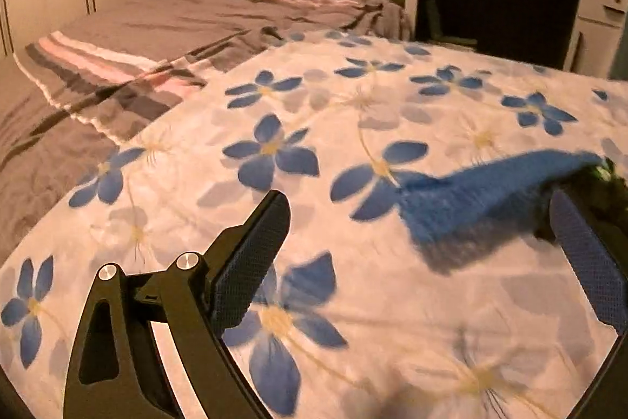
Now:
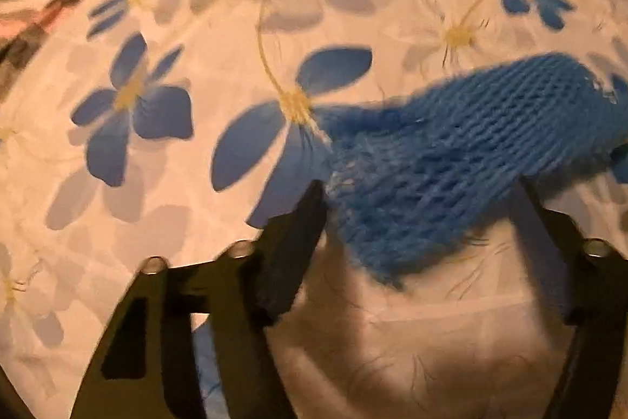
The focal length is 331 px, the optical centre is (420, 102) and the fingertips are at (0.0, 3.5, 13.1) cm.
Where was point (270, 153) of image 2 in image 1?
[366, 188]
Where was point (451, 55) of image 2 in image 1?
[477, 150]
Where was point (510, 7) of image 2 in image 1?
[523, 122]
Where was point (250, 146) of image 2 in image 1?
[354, 184]
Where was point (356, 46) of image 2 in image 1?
[418, 142]
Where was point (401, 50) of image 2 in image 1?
[445, 146]
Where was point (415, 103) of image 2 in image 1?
[449, 171]
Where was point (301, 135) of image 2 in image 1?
[384, 182]
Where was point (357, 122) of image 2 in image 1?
[417, 180]
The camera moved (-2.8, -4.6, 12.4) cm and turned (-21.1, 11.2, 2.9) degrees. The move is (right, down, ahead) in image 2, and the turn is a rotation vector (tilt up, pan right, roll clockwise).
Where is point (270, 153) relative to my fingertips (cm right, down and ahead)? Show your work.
In image 1: (366, 188)
Lens distortion: noticeable, but triangulation still works here
With the camera's turn undone = (366, 188) rotated by (21.1, -11.2, -2.9) degrees = (300, 69)
Shift in y = 69 - 153 = -84 px
Pixels from centre = 69 - 102 = -33 px
Depth = (focal length * move down - pixels from centre * move ahead) / shift = (331 * (-4.6) - (-33) * 12.4) / (-84) = (-1522.6 - (-409.2)) / (-84) = -1113.4 / (-84) = 13.3 cm
Right of the camera ~ -6.5 cm
Down from the camera ~ 2.2 cm
From the fingertips = (right, down, depth) - fingertips = (-6.5, 2.2, 13.3) - (0.0, 3.5, 13.1) = (-6.5, -1.3, 0.2) cm
Would closing now pinch that exact spot? no
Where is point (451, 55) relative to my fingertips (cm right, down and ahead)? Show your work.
In image 1: (477, 150)
Lens distortion: small
With the camera's turn undone = (477, 150) rotated by (21.1, -11.2, -2.9) degrees = (411, 25)
Shift in x = 411 - 451 = -40 px
Pixels from centre = 411 - 420 = -9 px
Depth = (focal length * move right - pixels from centre * move ahead) / shift = (331 * (-2.8) - (-9) * 12.4) / (-40) = (-926.8 - (-111.6)) / (-40) = -815.2 / (-40) = 20.4 cm
Right of the camera = (x - centre x) * depth / focal length = (451 - 420) * 20.4 / 331 = 1.9 cm
Down from the camera = (y - centre y) * depth / focal length = (55 - 102) * 20.4 / 331 = -2.9 cm
From the fingertips = (right, down, depth) - fingertips = (1.9, -2.9, 20.4) - (0.0, 3.5, 13.1) = (1.9, -6.4, 7.3) cm
Would closing now pinch that exact spot? no
